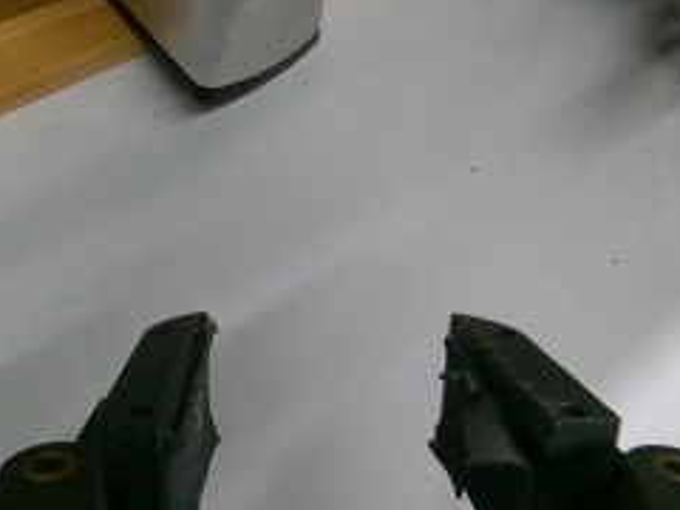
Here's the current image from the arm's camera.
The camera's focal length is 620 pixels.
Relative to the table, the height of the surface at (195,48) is 2.6 cm.
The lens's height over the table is 16.8 cm.
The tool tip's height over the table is 6.2 cm.
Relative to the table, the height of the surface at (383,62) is 0.0 cm.
